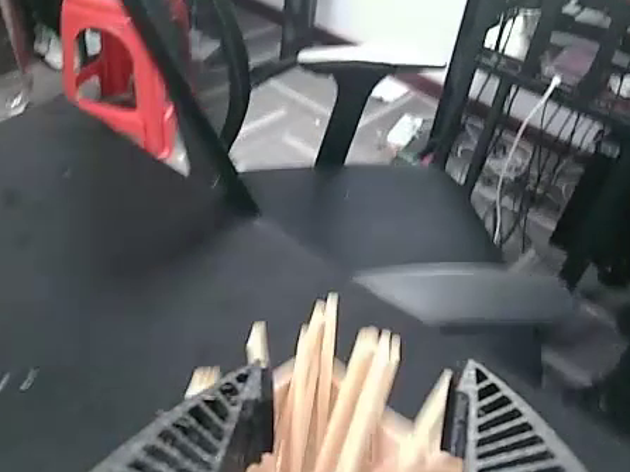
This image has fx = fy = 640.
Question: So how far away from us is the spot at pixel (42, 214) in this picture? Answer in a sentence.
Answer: The z-distance from the camera to the spot at pixel (42, 214) is 21 inches.

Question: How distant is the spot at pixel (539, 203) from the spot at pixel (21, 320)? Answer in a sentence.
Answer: The distance of the spot at pixel (21, 320) from the spot at pixel (539, 203) is about 56 inches.

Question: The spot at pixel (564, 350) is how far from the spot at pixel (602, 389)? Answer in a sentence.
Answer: The direct distance between the spot at pixel (602, 389) and the spot at pixel (564, 350) works out to 7 inches.

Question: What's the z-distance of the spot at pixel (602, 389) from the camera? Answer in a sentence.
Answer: The spot at pixel (602, 389) is at a depth of 43 inches.

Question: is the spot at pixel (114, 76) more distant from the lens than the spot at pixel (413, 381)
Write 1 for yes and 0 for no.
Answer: 1

